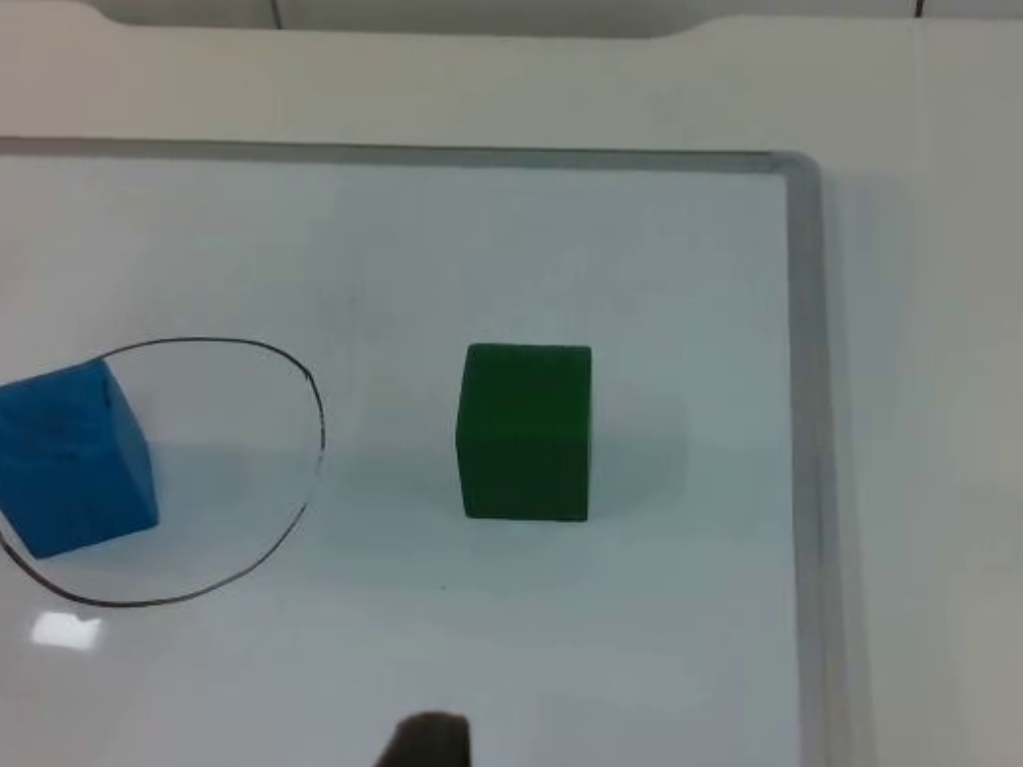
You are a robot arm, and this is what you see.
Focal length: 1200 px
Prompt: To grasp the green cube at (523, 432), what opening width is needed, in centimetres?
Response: 4.8 cm

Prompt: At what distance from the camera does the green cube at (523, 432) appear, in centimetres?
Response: The camera is 42.9 cm from the green cube at (523, 432).

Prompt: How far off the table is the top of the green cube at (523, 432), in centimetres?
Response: It reaches 5.7 cm.

